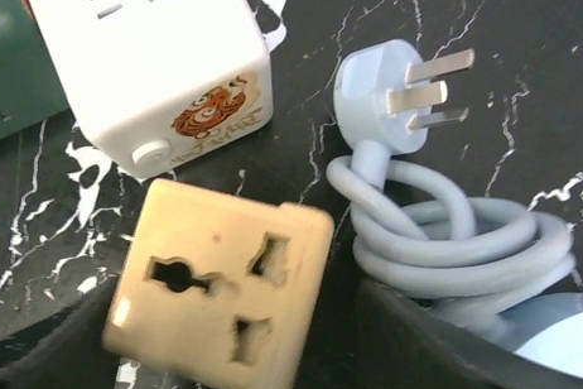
How wide does the hand have to open to take the beige adapter? Give it in cm.
4.7
What's the depth to the beige adapter? Give it in cm.
11.7
